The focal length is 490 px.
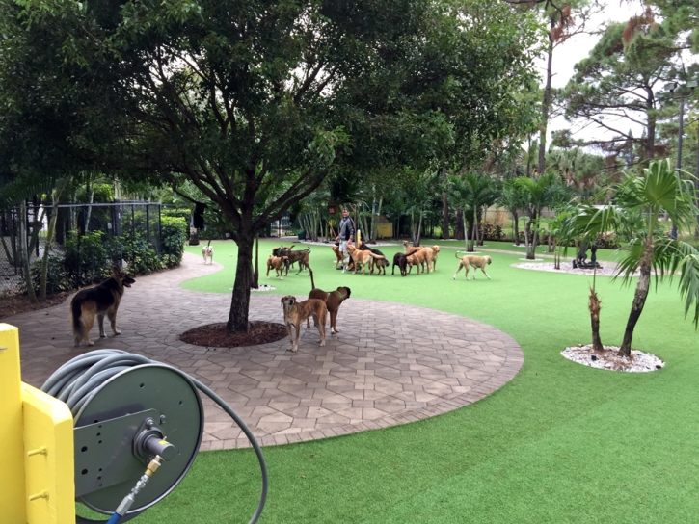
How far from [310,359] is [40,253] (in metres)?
12.2

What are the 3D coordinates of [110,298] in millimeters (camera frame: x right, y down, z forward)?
(-3342, 505, 6914)

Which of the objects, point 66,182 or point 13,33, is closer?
point 13,33

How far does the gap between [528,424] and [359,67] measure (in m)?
4.39

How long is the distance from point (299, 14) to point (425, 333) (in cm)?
481

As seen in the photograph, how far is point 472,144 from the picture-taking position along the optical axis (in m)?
6.78

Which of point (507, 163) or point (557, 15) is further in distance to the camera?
point (557, 15)

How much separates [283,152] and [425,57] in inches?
87.1

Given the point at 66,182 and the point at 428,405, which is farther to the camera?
the point at 66,182

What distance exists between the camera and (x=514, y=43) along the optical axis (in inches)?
240

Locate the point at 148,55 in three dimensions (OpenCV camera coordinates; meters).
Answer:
(-2.16, -2.23, 5.34)

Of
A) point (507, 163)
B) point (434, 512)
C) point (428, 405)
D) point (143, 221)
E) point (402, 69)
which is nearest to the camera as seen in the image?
point (434, 512)

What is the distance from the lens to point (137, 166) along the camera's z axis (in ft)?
21.8

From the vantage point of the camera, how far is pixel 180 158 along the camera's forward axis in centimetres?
626

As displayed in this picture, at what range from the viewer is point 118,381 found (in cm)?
163

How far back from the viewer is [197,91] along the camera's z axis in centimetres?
690

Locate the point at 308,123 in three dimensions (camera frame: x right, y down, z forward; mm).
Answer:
(-428, -1429, 5109)

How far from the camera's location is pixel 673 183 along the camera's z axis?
568 cm

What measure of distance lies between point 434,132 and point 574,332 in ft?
14.6

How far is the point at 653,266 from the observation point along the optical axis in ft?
20.1

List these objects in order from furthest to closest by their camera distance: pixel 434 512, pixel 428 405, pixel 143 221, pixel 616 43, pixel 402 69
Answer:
pixel 616 43 > pixel 143 221 > pixel 402 69 > pixel 428 405 > pixel 434 512

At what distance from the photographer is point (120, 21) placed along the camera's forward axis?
504 cm

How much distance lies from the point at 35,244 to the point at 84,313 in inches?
249
